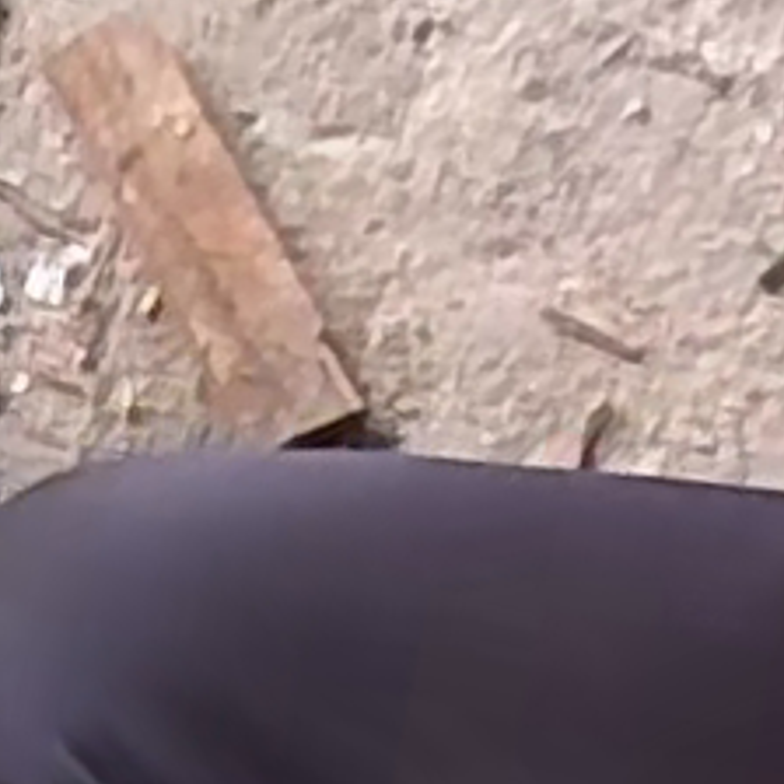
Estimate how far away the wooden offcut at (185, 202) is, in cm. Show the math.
Opposite edges: (96, 22), (305, 440)
True size ≈ 16.8 cm
Size in pixels = sqrt((305 - 96)^2 + (440 - 22)^2) = 467 px
Focal length ≈ 2140 px
Distance = focal length * true size / size in pixels = 2140 * 16.8 / 467 = 77.0 cm
